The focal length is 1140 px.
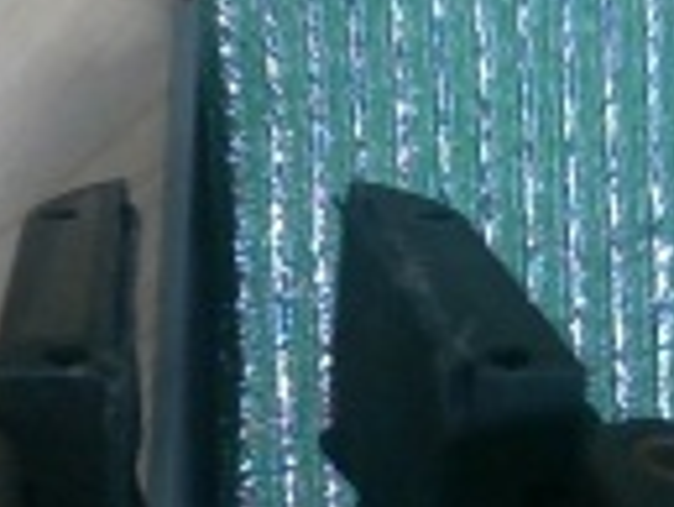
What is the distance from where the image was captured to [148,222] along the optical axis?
18.0 centimetres

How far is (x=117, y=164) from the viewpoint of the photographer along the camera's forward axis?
179 mm

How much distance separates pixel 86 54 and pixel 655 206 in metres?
0.089

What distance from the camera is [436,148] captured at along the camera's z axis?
0.553ft

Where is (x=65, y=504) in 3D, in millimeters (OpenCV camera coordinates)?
(-19, 17, 76)

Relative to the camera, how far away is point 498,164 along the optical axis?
0.560ft

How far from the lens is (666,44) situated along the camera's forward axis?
0.176 meters

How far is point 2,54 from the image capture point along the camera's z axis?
175mm

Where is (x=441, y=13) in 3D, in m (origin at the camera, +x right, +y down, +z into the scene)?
(0.014, -0.035, 0.169)

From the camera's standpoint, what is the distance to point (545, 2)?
0.173 meters

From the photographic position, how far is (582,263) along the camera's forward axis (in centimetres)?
17.3

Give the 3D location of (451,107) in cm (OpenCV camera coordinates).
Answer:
(1.6, -2.1, 17.0)

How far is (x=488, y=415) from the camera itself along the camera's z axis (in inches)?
3.09

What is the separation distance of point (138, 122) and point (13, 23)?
26 millimetres
